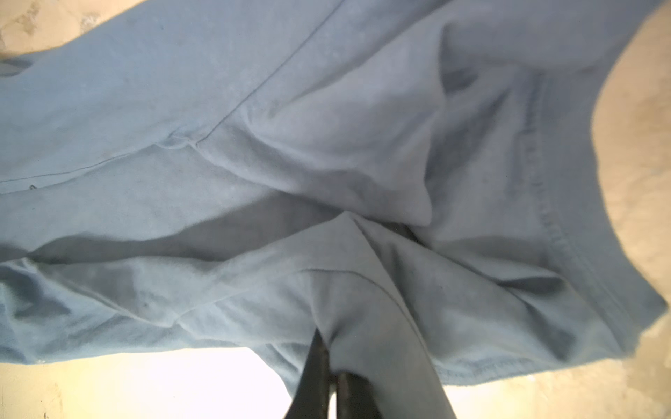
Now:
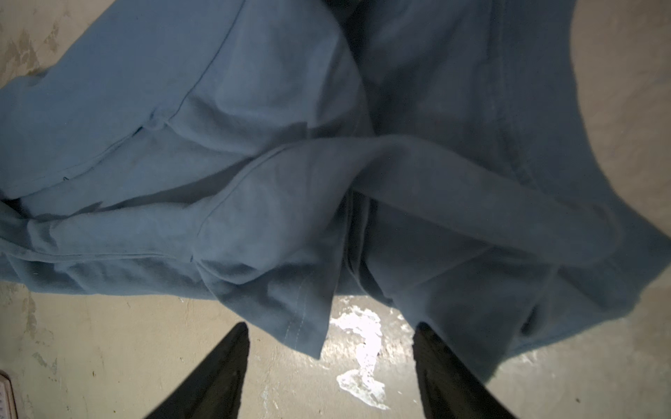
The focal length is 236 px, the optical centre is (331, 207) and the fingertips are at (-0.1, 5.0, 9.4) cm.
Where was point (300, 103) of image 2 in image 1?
[364, 155]
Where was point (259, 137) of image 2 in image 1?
[304, 176]
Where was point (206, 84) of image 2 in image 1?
[243, 111]
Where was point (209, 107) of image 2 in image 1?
[246, 135]
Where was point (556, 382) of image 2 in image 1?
[562, 408]
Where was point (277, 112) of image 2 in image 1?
[332, 159]
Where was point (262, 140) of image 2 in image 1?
[307, 180]
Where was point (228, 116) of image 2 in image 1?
[268, 147]
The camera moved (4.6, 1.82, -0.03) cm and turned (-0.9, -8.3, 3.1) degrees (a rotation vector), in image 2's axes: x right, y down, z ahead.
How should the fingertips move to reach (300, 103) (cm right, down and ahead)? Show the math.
In image 1: (364, 155)
Lens distortion: small
Corrected for the turn = (364, 155) rotated by (0.9, 8.3, -3.1) degrees = (397, 147)
Shift in x = 397 − 300 = 97 px
Pixels from centre = 397 − 331 = 66 px
Depth = (focal length × move right − pixels from centre × move ahead) / shift = (236 × 4.6 − 66 × (-0.03)) / 97 = (1085.6 − (-1.98)) / 97 = 1087.58 / 97 = 11.2 cm
Right of the camera ≈ -1.5 cm
Down from the camera ≈ -4.6 cm
From the fingertips = (right, down, depth) − fingertips = (-1.5, -4.6, 11.2) − (-0.1, 5.0, 9.4) = (-1.4, -9.6, 1.8) cm
Between the fingers? no
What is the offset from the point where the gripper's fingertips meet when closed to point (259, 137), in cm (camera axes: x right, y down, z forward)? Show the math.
In image 1: (304, 176)
Lens distortion: small
Corrected for the turn = (304, 176) rotated by (0.9, 8.3, -3.1) degrees = (337, 173)
Shift in x = 337 − 259 = 78 px
Pixels from centre = 337 − 331 = 6 px
Depth = (focal length × move right − pixels from centre × move ahead) / shift = (236 × 4.6 − 6 × (-0.03)) / 78 = (1085.6 − (-0.18)) / 78 = 1085.78 / 78 = 13.9 cm
Right of the camera ≈ -4.3 cm
Down from the camera ≈ -3.9 cm
From the fingertips = (right, down, depth) − fingertips = (-4.3, -3.9, 13.9) − (-0.1, 5.0, 9.4) = (-4.2, -8.9, 4.5) cm
Between the fingers? no
